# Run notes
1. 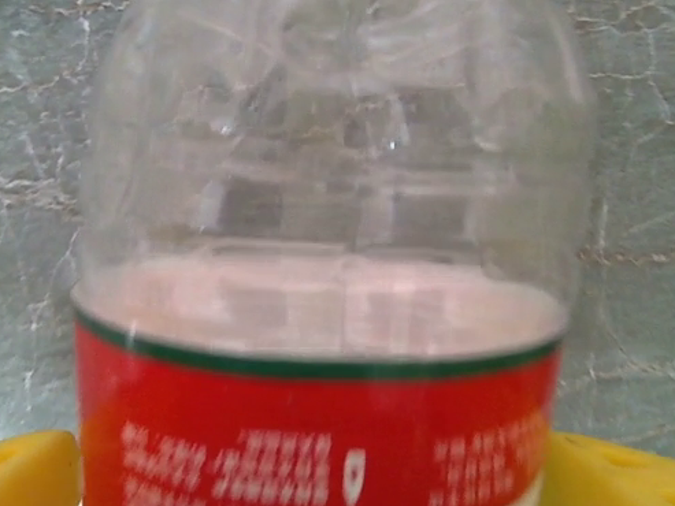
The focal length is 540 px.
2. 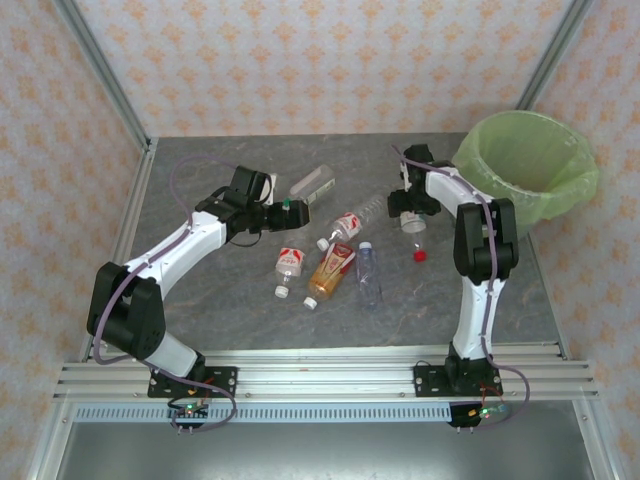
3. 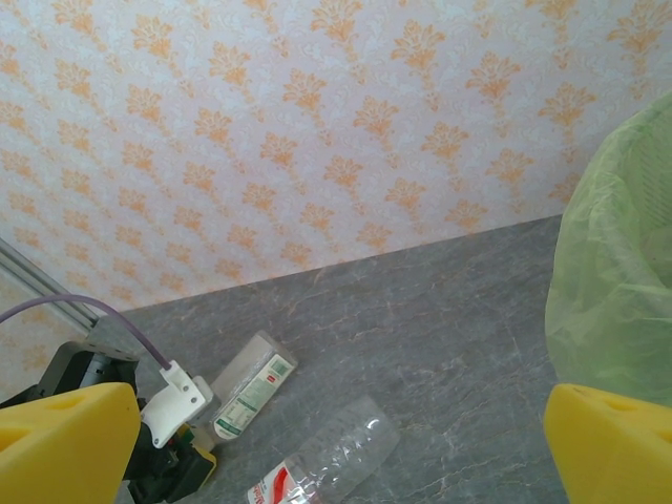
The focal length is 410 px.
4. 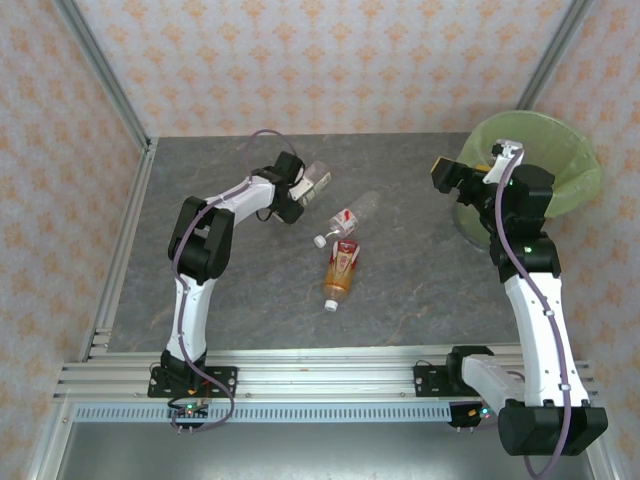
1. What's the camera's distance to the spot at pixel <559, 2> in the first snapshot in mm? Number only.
104
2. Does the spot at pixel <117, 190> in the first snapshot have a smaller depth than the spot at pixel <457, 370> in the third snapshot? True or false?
true
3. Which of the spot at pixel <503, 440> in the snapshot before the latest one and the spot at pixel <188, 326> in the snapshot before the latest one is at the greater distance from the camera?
spot at pixel <188, 326> in the snapshot before the latest one
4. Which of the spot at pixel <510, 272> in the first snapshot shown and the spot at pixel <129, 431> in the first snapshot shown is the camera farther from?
spot at pixel <510, 272> in the first snapshot shown
